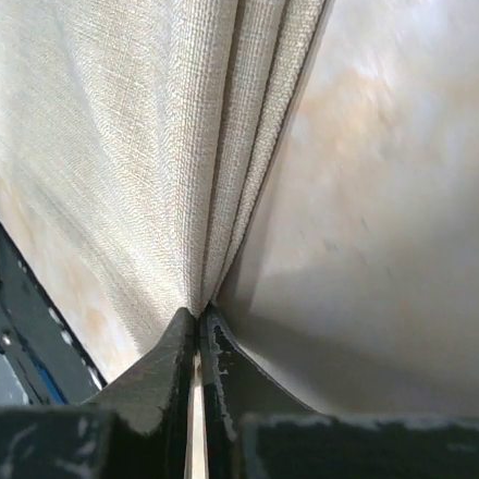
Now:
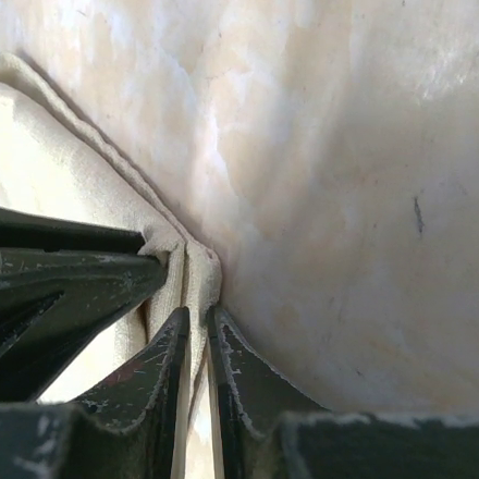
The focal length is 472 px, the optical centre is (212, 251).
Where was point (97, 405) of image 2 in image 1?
on the gripper
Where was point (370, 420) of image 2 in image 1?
on the gripper
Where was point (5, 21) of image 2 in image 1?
out of view
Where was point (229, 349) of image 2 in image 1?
on the gripper
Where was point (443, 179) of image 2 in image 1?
out of view
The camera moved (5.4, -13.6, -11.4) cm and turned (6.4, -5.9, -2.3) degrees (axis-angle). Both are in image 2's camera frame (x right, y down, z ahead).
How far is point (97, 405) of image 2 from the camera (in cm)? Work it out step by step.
Match in image 1: it moves with the camera, so can't triangulate
Depth ≈ 7.5 cm
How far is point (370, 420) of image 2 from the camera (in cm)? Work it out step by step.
Match in image 1: it moves with the camera, so can't triangulate
Depth ≈ 3.4 cm
